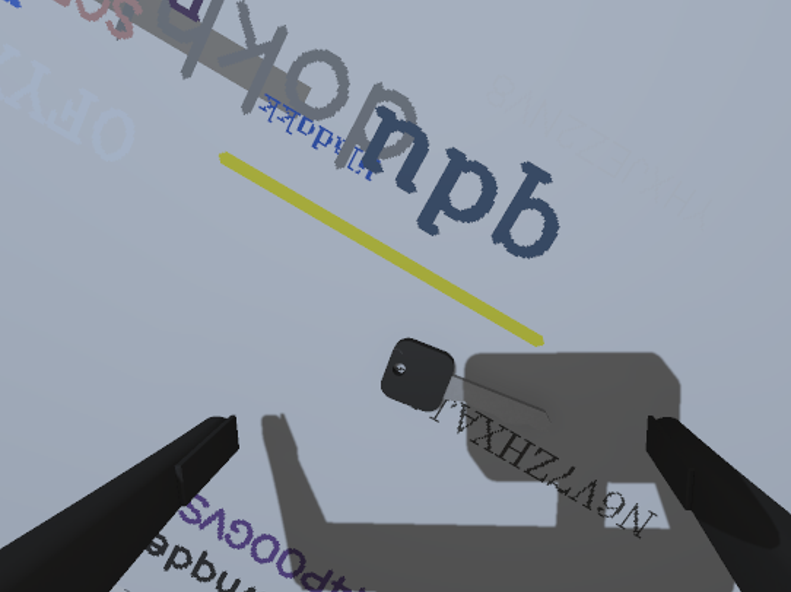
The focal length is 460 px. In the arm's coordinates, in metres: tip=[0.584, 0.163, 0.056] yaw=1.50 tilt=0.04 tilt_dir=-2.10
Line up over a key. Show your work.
Key: at (441, 382)
Going straight down, the gripper lands at: (446, 400)
Gap right in the image ≈ -0.001 m
Gap up in the image ≈ 0.007 m
Image right, in the arm's axes = (cos(yaw), sin(yaw)) = (cos(1.50), sin(1.50)) = (0.071, 0.997)
Image up, in the arm's axes = (-sin(yaw), cos(yaw)) = (-0.997, 0.071)
Move = gap right × image right + gap up × image up = -0.001 × (0.071, 0.997) + 0.007 × (-0.997, 0.071) = (-0.007, -0.001) m
Goal = tip + move = (0.584, 0.163) + (-0.007, -0.001) = (0.577, 0.162) m
Distance to move = √((-0.007)² + (-0.001)²) = 0.007 m
Lined up to begin with (within 0.02 m)? 0.007 < 0.02, so yes
